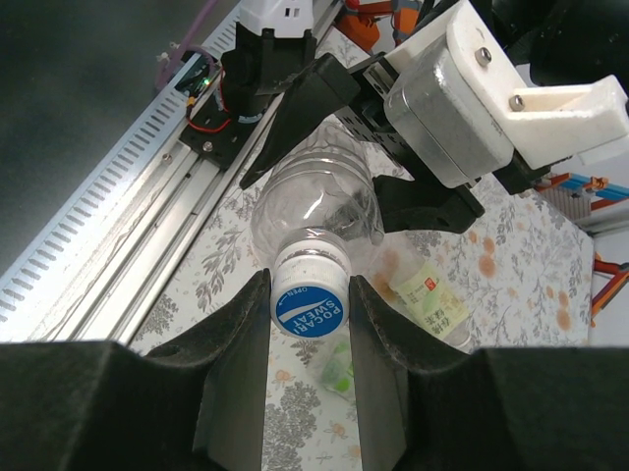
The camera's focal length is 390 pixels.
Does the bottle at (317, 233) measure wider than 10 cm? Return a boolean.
False
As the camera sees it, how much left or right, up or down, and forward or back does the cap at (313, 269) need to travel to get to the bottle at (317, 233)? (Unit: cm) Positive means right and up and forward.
[0.2, 1.3, 2.3]
